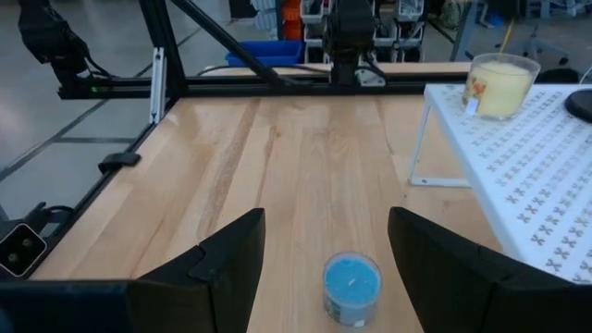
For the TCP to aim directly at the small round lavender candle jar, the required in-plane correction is 3.8 centimeters right and 12.8 centimeters down.
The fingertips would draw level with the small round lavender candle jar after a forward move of 11.4 centimeters.
